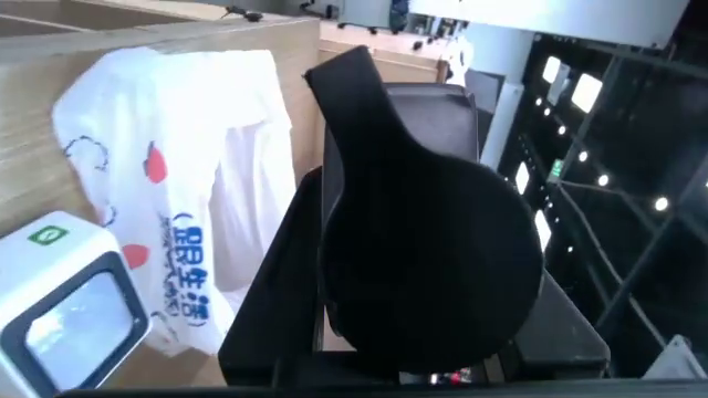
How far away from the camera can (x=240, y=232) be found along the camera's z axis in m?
0.459

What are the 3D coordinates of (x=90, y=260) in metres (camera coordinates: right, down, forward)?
(-0.183, 0.044, 0.250)

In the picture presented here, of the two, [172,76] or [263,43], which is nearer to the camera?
[172,76]

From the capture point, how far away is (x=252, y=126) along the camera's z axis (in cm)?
40.9

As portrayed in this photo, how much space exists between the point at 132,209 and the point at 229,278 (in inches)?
9.25

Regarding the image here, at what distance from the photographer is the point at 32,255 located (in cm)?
23.3

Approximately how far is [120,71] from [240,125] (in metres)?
0.144

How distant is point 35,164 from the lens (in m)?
0.254

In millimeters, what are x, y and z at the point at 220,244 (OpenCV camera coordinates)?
(-174, 63, 476)

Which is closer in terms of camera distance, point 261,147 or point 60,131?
point 60,131

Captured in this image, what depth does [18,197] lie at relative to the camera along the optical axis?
0.814 feet

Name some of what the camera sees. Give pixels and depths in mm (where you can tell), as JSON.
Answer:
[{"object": "bag", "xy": [188, 188], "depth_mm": 272}, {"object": "pouch", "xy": [419, 231]}]

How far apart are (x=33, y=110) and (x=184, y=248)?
0.446 feet

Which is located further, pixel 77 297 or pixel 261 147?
pixel 261 147

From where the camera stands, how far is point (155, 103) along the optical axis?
0.866 feet

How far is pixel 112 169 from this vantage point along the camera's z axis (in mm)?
275

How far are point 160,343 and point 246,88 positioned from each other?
280 mm

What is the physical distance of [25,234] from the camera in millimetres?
244
